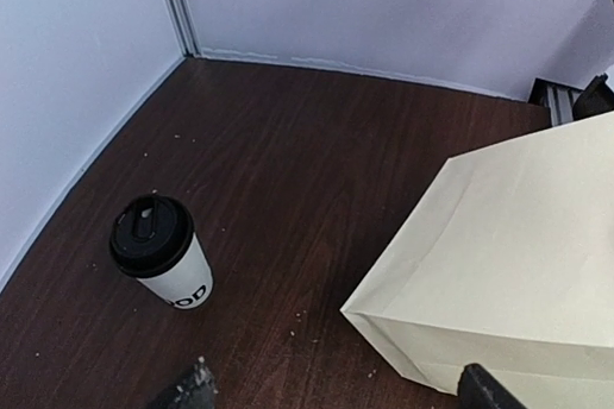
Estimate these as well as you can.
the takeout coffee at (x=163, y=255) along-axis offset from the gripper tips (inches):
8.1
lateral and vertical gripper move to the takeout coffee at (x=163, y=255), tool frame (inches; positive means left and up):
[+6.0, -4.3]
